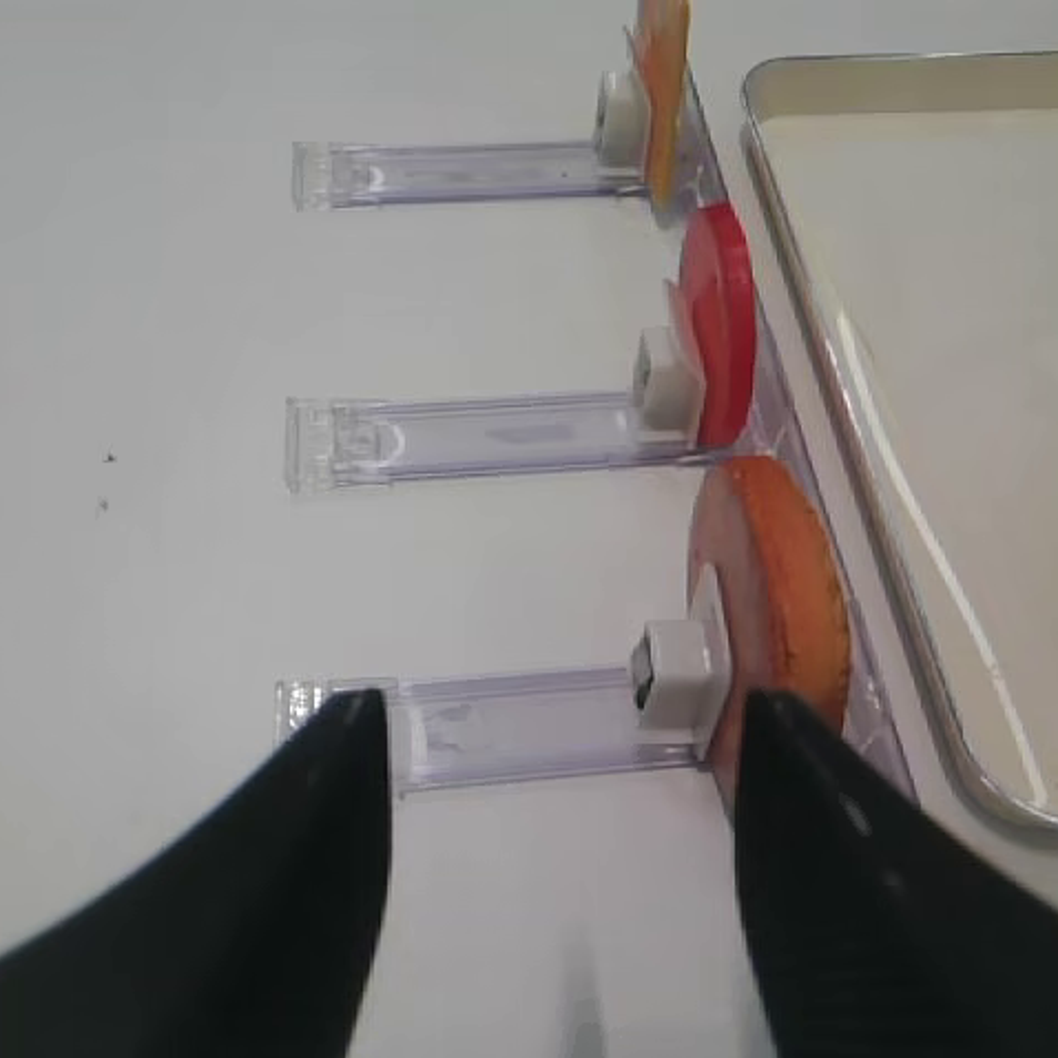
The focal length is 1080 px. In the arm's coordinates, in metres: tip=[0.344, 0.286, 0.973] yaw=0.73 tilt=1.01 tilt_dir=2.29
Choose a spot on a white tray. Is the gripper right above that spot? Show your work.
White tray: pixel (1021, 233)
Where the gripper would land: (555, 1054)
Offset right in the image ≈ 0.206 m
Offset up in the image ≈ 0.317 m
Image right, in the arm's axes = (cos(yaw), sin(yaw)) = (cos(0.73), sin(0.73)) = (0.745, 0.667)
Image up, in the arm's axes = (-sin(yaw), cos(yaw)) = (-0.667, 0.745)
Move = offset right · image right + offset up · image up = 0.206 · (0.745, 0.667) + 0.317 · (-0.667, 0.745) = (-0.058, 0.374) m
Target = tip + move = (0.344, 0.286) + (-0.058, 0.374) = (0.286, 0.660) m
Length of the move = √((-0.058)² + 0.374²) = 0.378 m
Lined up (within 0.02 m)? 0.378 ≥ 0.02, so no
